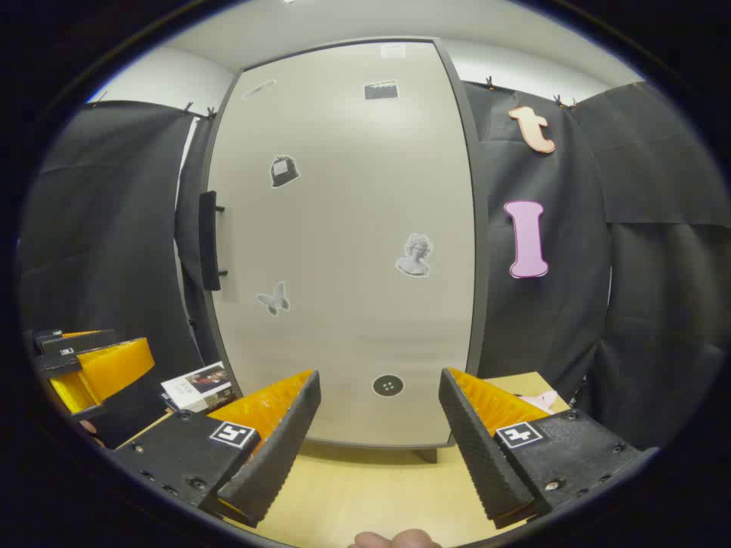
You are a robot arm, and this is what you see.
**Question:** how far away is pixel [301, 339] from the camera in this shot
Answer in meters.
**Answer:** 0.317 m

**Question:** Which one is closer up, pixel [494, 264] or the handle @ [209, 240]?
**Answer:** the handle @ [209, 240]

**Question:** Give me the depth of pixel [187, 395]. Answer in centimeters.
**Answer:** 44.2 cm

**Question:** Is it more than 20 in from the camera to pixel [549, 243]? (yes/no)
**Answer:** yes

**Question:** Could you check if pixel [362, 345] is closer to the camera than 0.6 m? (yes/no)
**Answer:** yes

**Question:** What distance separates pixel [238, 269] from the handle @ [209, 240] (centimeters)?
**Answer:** 6.3 cm

